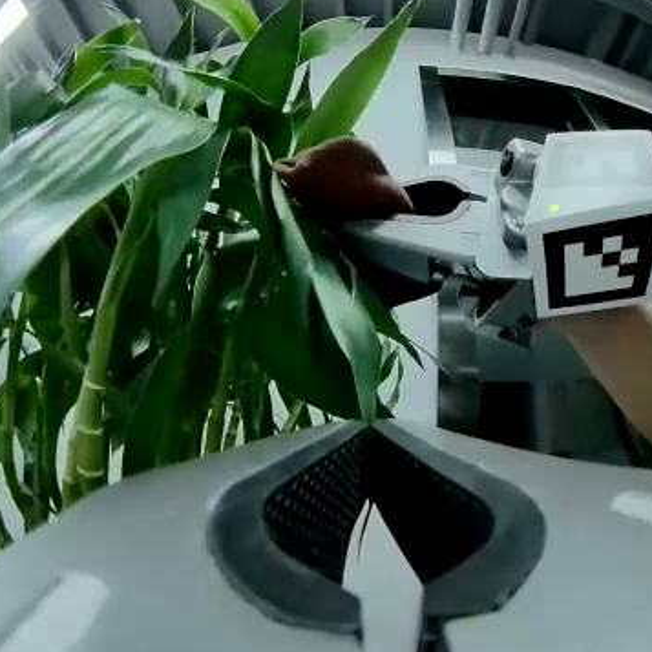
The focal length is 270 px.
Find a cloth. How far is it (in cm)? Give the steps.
Location: (342, 172)
Opposite edges: (325, 143), (359, 220)
Size in the image = sqrt((359 - 325)^2 + (220 - 143)^2) = 84 px
Real size: about 5.2 cm
Depth = focal length * real size / size in the image = 270 * 5.2 / 84 = 16.7 cm
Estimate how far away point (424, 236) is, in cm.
15.4
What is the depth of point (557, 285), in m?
0.114
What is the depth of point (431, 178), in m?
0.188
